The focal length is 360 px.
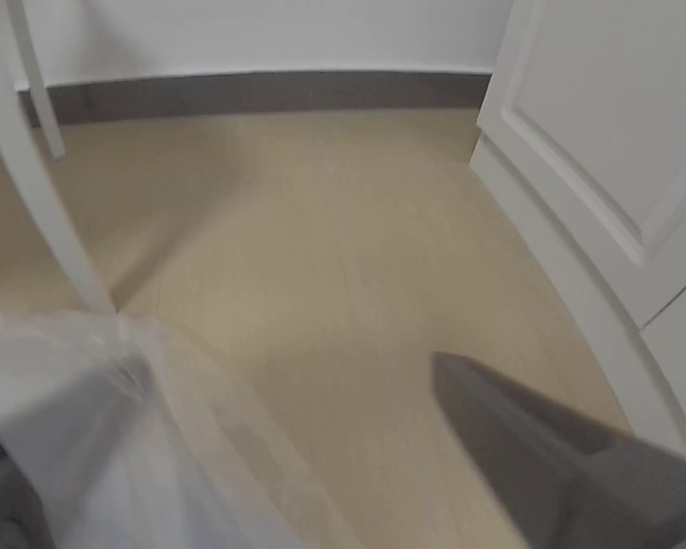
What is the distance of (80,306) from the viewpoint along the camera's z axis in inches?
14.58

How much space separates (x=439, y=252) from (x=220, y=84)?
0.49 m

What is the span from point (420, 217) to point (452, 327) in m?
0.18

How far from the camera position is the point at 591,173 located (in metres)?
0.37

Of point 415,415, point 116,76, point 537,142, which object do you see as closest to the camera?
point 415,415

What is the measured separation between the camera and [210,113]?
63.5 cm

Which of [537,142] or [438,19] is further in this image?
[438,19]

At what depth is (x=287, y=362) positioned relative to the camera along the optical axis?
0.39 meters

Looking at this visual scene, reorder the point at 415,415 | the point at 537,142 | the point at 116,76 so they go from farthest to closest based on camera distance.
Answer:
the point at 116,76 → the point at 537,142 → the point at 415,415

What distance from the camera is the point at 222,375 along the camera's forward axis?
367 millimetres

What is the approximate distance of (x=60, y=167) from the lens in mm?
497

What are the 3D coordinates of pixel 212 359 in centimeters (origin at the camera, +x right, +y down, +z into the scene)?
(-13.3, 9.3, 37.2)

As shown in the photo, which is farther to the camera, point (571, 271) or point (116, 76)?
point (116, 76)

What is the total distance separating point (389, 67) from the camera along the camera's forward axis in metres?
0.65

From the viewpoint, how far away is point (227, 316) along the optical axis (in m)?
0.40

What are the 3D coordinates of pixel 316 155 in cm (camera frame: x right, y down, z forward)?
(-4.3, -20.3, 60.5)

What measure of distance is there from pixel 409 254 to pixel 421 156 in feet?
0.78

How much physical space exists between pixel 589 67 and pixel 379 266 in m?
0.35

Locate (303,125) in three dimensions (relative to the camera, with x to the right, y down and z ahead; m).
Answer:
(-0.073, -0.285, 0.661)

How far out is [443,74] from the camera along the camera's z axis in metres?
0.69

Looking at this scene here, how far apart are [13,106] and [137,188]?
0.35 meters

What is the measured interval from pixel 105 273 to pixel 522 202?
0.59m

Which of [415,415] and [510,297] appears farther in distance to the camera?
[510,297]
